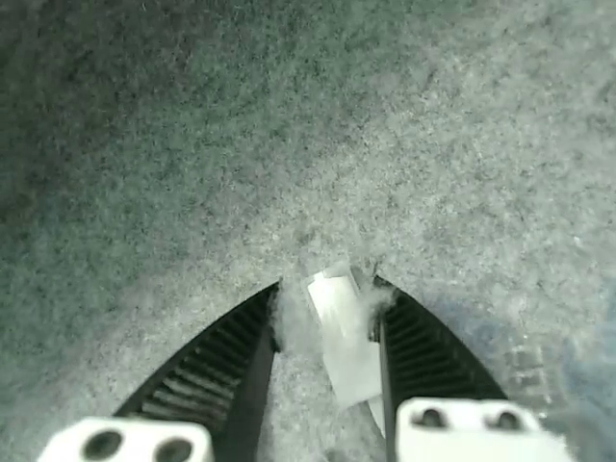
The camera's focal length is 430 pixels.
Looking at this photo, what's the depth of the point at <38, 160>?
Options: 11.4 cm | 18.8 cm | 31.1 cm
18.8 cm
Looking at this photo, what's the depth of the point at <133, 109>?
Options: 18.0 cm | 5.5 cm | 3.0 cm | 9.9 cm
18.0 cm
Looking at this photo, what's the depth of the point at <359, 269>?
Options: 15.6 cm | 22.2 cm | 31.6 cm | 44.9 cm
15.6 cm
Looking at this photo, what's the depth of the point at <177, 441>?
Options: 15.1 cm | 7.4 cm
7.4 cm
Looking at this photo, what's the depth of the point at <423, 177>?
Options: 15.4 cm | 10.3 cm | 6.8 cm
15.4 cm
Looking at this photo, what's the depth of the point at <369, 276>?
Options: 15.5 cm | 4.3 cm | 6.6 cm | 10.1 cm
15.5 cm
